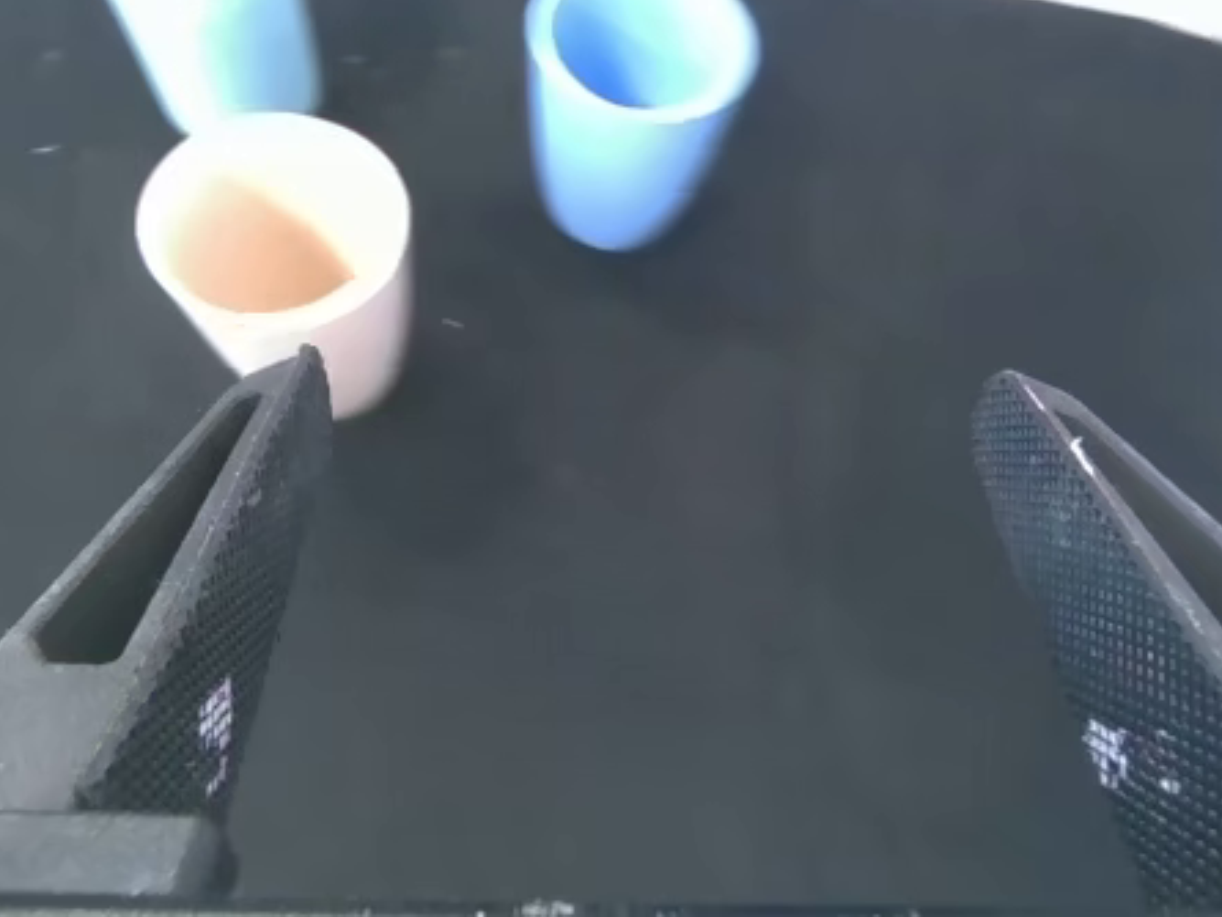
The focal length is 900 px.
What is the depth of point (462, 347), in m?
0.377
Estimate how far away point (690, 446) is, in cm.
37.2
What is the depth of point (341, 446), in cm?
35.4
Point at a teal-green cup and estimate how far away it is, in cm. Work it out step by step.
Location: (207, 6)
Edge pixels: (123, 31), (305, 2)
Size in pixels = √((305 − 123)² + (31 − 2)²) = 184 px
Physical size ≈ 6.9 cm
Distance = focal length × physical size / size in pixels = 900 × 6.9 / 184 = 33.8 cm
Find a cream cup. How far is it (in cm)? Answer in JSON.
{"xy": [275, 253], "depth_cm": 33.0}
